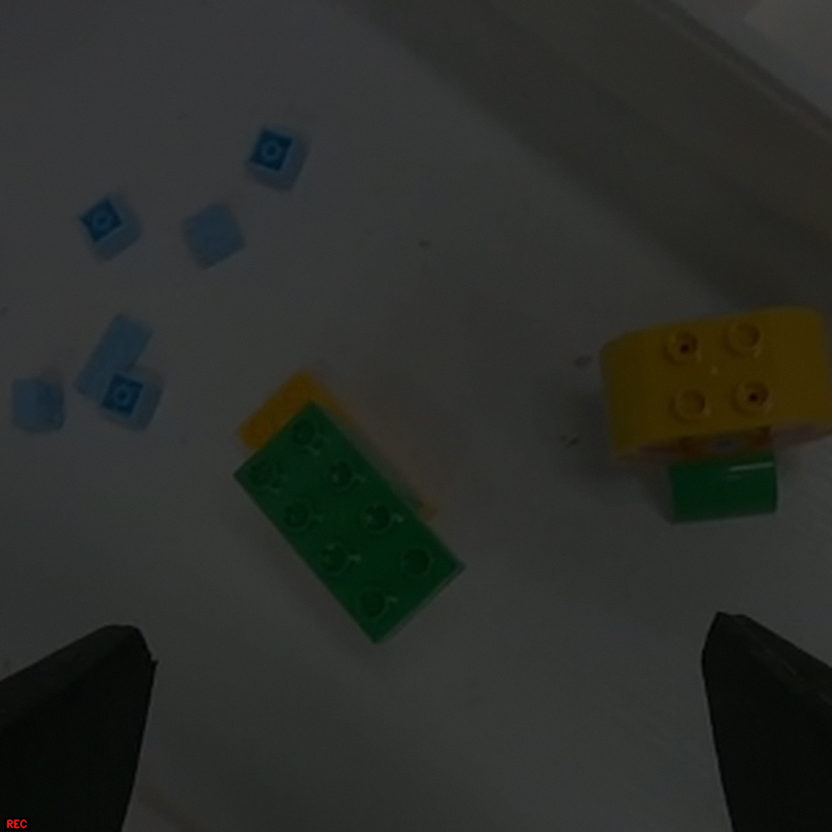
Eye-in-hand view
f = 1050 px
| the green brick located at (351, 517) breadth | 31 millimetres |
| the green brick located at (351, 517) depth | 281 millimetres |
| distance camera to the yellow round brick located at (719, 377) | 277 millimetres |
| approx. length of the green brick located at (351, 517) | 63 millimetres |
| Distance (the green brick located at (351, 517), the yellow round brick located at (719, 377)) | 105 millimetres |
